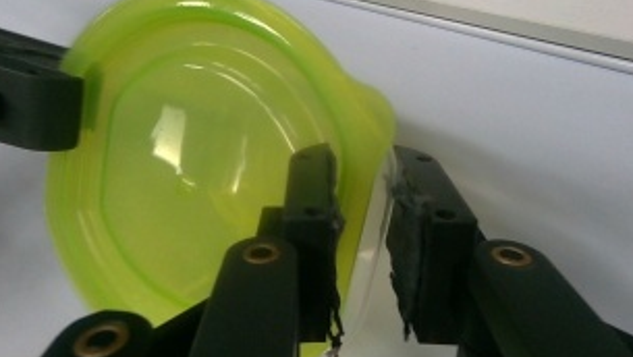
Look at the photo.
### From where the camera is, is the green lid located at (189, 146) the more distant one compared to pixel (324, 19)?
nope

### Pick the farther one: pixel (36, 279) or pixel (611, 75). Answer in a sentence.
Pixel (36, 279) sits farther back.

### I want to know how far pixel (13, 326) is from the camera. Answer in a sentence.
Its depth is about 20.4 cm.

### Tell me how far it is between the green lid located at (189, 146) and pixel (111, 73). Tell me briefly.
Estimated: 3.2 cm.

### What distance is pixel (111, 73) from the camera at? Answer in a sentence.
It's about 12.8 cm away.

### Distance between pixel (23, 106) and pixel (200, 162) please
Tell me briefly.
Straight line: 4.9 cm.

